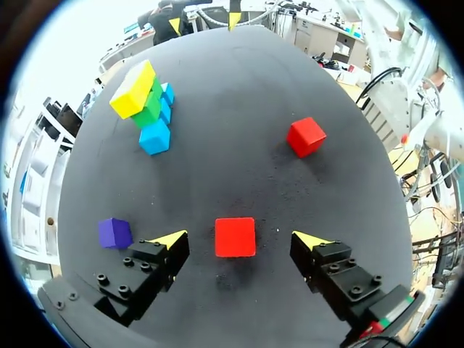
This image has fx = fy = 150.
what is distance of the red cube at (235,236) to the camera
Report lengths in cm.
The camera is 10.8 cm from the red cube at (235,236).
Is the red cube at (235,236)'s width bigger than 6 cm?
No.
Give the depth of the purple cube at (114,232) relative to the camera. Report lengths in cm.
Somewhere near 11.2 cm.
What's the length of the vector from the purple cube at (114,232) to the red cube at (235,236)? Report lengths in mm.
I get 128 mm.
